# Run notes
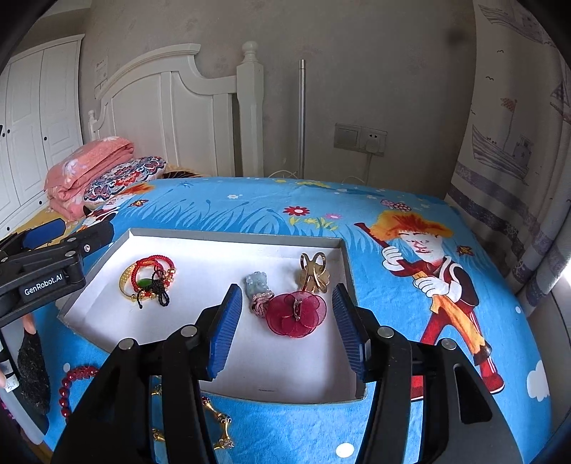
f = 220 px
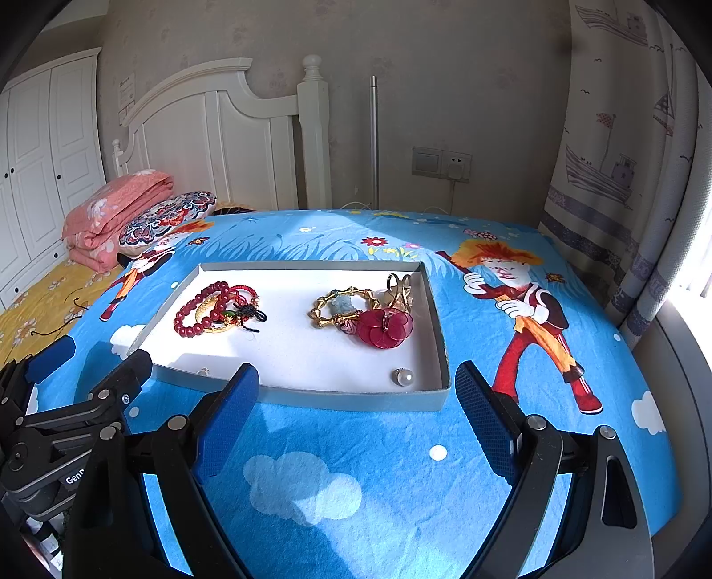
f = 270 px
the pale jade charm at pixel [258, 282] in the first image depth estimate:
21.2 centimeters.
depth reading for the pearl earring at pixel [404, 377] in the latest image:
21.6 centimeters.
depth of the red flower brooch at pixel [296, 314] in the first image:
17.0 centimeters.
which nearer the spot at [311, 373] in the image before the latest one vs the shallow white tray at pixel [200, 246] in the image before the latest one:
The spot at [311, 373] in the image before the latest one.
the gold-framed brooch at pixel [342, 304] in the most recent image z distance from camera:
28.1 centimeters.
